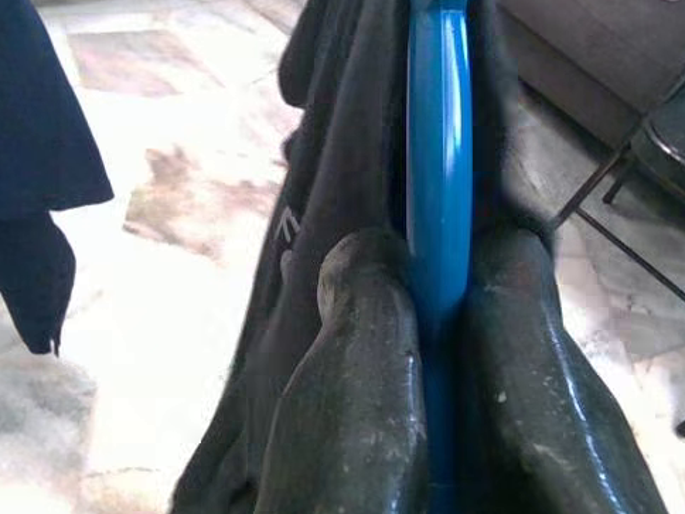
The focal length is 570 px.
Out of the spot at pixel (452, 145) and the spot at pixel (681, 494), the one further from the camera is the spot at pixel (681, 494).
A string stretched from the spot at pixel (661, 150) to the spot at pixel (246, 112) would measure 81.7 centimetres.
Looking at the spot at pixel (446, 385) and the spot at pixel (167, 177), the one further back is the spot at pixel (167, 177).
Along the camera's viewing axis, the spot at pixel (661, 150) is 80.7 centimetres out.
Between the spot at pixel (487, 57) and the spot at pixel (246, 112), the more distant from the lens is the spot at pixel (246, 112).
